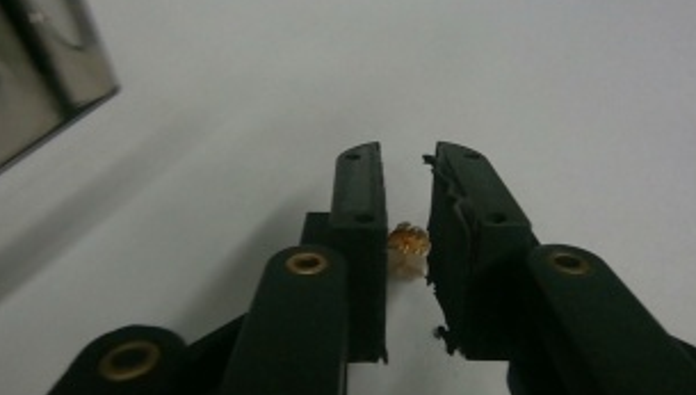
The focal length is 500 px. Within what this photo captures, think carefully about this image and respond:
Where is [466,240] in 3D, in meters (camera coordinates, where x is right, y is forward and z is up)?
(0.019, 0.079, -0.007)

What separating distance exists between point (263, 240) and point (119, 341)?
69 millimetres

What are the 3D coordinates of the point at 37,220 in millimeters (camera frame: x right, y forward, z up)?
(-79, 128, -6)

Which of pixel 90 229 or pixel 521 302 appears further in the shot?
pixel 90 229

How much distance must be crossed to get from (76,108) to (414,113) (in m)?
0.101

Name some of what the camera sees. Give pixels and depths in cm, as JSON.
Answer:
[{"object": "tiny amber bead", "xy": [405, 245], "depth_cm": 10.8}]

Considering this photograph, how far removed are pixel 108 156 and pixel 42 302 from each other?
0.135ft

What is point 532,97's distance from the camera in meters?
0.163

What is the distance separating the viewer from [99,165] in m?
0.137

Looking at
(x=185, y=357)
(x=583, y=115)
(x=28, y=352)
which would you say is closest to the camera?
(x=185, y=357)

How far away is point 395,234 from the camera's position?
0.107 metres

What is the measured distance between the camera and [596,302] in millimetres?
63

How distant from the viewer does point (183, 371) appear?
0.061 m

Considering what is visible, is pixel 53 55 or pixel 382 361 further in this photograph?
pixel 53 55

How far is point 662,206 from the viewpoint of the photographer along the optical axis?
14.8 cm

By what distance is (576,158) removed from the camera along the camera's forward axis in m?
0.153

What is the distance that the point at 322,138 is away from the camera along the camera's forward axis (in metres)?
0.148

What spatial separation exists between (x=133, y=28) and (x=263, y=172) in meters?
0.069
